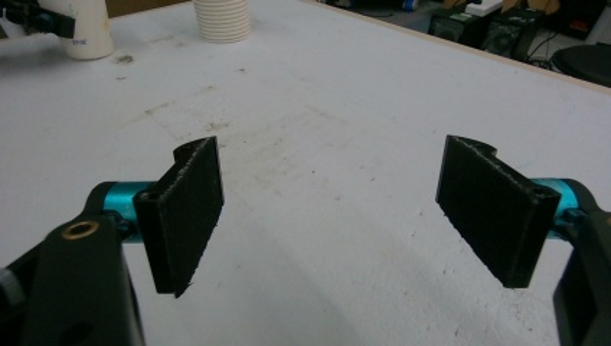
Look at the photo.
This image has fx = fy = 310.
single cup visible - true
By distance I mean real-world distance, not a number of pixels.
Distance (pixel x=561, y=225, pixel x=502, y=166) - 1.9 centimeters
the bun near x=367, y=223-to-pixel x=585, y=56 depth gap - not in this picture
